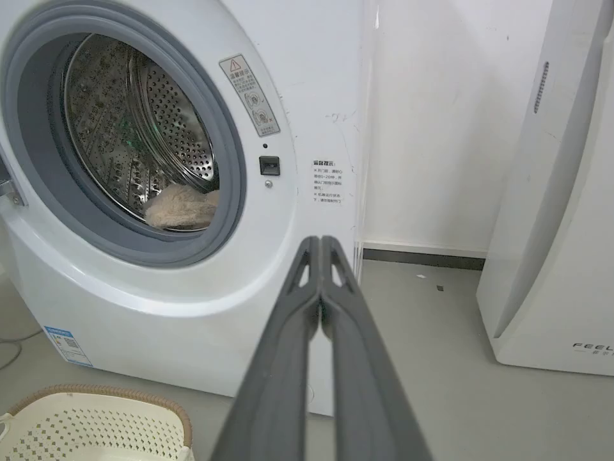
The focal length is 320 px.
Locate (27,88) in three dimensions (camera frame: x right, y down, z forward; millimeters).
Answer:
(-356, -182, 393)

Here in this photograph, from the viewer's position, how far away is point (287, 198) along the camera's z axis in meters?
0.37

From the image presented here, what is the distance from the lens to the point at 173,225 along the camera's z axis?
1.724ft

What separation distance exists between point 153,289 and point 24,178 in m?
0.24

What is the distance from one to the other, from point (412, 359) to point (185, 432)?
0.47 m

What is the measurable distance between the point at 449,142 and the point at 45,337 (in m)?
1.11

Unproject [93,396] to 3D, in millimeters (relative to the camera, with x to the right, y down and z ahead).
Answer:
(-331, 258, 486)

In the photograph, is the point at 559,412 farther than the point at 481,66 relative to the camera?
No

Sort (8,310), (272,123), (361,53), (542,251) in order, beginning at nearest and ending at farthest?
(361,53) → (272,123) → (542,251) → (8,310)

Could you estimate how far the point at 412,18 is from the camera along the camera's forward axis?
2.164 feet

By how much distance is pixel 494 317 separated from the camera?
65.3 centimetres

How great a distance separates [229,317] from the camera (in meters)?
0.47

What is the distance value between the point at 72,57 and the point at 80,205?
0.21m

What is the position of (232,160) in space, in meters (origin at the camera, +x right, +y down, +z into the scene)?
(-0.084, -0.080, 0.358)

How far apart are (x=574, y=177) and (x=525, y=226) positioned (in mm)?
113

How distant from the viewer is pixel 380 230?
93.3cm

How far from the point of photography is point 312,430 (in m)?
0.54

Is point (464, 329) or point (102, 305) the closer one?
point (102, 305)

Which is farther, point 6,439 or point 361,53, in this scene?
point 6,439

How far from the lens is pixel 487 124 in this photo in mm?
725

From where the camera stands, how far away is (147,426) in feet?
1.62

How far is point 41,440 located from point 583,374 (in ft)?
3.29

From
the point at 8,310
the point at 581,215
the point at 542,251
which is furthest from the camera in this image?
the point at 8,310
